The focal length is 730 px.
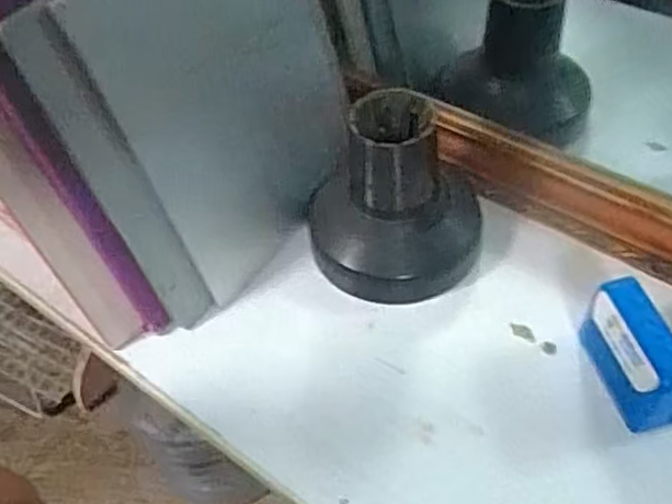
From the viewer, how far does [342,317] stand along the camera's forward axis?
2.034 ft

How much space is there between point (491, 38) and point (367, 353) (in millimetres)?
332

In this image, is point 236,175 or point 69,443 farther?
point 69,443

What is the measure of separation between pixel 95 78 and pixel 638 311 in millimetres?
416

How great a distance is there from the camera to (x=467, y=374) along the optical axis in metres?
0.575

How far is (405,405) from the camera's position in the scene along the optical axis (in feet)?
1.837

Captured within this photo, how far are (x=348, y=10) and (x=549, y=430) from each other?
2.481 ft

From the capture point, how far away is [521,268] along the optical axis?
63.3 cm

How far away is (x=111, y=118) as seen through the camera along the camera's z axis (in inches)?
20.26

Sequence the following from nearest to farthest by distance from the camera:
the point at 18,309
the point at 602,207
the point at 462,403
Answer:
the point at 462,403 < the point at 602,207 < the point at 18,309

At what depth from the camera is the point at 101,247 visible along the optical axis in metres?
0.559

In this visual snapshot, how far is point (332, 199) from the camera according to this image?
65.7 centimetres

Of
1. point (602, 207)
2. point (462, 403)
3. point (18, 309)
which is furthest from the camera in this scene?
point (18, 309)

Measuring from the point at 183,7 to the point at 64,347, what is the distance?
1.016 metres

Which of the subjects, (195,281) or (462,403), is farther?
(195,281)

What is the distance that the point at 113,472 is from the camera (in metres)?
1.311

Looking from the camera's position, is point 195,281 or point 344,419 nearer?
point 344,419

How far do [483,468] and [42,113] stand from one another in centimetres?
39.6

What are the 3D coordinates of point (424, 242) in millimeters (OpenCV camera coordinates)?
(74, -8, 607)

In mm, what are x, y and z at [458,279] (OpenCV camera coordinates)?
(105, 24, 624)

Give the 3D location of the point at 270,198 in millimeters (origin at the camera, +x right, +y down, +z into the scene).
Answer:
(-60, -48, 661)

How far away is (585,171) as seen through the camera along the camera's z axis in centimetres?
61.3

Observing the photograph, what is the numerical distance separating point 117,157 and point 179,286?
5.08 inches
